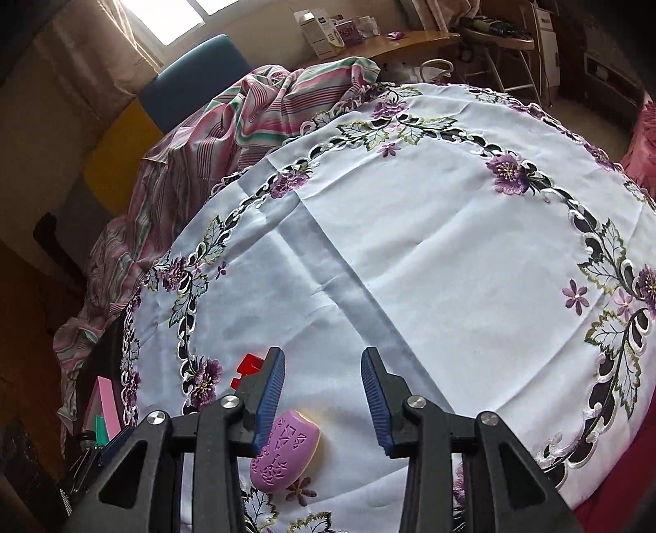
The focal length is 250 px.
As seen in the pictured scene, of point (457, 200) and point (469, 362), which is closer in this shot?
point (469, 362)

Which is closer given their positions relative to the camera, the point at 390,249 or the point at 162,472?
the point at 162,472

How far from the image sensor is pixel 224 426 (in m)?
0.065

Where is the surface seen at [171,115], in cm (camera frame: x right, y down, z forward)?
(-51.4, -58.5, 59.2)

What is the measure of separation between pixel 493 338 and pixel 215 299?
0.292 metres

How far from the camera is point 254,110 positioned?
14.86 inches

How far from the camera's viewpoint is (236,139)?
40.6 cm

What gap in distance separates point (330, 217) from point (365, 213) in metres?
0.041

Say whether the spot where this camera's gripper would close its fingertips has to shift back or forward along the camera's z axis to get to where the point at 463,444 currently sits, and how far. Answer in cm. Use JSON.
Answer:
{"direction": "back", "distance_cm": 6.7}

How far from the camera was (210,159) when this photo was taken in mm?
420

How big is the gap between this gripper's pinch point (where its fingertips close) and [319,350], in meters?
0.077

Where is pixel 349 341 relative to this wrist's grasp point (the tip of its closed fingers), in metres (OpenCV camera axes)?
(0.020, 0.007, 0.068)

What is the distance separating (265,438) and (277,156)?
1.313ft

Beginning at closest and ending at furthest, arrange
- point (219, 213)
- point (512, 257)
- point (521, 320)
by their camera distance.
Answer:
point (521, 320) → point (512, 257) → point (219, 213)

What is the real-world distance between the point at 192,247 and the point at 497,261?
1.356ft

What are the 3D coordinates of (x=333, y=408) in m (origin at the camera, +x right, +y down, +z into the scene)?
(0.009, 0.092, 0.175)

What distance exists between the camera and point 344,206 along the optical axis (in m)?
0.266

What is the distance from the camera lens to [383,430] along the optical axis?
0.076 meters

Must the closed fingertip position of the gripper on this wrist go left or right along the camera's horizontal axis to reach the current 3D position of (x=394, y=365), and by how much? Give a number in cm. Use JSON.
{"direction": "right", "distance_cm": 5.1}

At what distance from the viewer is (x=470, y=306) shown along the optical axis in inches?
6.46

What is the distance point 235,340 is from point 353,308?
131mm

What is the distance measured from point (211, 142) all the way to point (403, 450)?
545 mm

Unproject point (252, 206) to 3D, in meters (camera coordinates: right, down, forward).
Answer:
(-0.103, -0.117, 0.345)

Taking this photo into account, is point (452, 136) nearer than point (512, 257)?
No

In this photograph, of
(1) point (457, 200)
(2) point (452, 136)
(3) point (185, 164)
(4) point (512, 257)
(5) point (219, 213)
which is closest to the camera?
(4) point (512, 257)

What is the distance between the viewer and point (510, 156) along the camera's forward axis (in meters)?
0.198

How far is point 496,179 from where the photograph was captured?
0.196m
